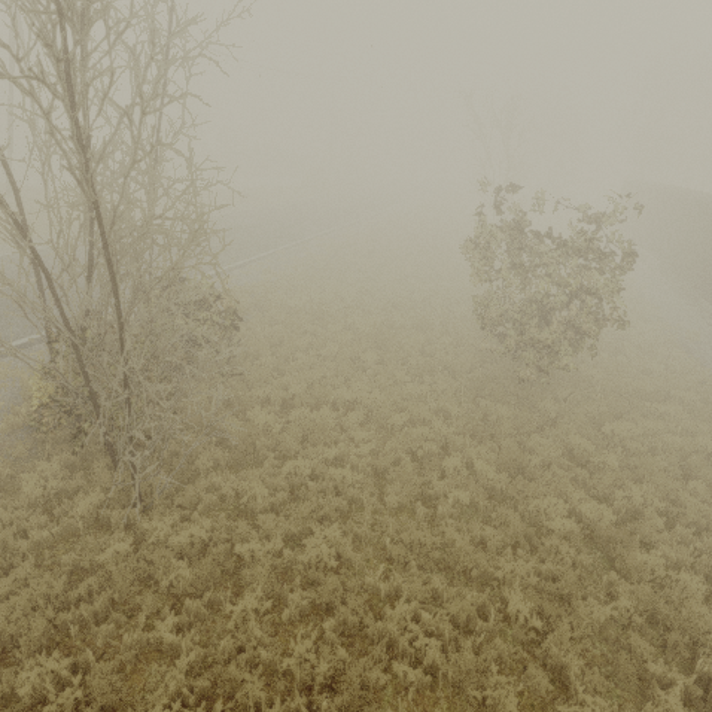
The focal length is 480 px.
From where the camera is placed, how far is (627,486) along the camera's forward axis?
1033cm

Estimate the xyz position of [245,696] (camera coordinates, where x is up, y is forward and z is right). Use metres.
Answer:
(-3.99, 5.98, -1.30)

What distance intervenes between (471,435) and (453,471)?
2.10 metres

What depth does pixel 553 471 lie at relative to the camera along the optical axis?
10034 millimetres

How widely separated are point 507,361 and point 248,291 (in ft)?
32.8

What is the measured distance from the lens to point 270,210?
34322mm

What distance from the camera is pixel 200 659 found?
640 centimetres

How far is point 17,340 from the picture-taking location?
42.3ft

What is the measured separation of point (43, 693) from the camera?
5966mm

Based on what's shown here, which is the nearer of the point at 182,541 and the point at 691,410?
the point at 182,541

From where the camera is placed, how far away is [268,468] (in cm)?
956

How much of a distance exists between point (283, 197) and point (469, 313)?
28223 mm

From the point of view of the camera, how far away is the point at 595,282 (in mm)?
11768

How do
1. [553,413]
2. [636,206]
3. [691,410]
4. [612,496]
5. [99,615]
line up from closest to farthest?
1. [99,615]
2. [612,496]
3. [636,206]
4. [553,413]
5. [691,410]

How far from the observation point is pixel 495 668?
20.3ft

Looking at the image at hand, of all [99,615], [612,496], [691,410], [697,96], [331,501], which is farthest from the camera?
[697,96]

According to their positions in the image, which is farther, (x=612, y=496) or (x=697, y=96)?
(x=697, y=96)

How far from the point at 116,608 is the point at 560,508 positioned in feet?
24.7

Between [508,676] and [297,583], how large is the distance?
3.14 m

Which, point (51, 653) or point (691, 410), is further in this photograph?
point (691, 410)

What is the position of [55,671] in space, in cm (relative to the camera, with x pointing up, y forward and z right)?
(-366, 598, -351)
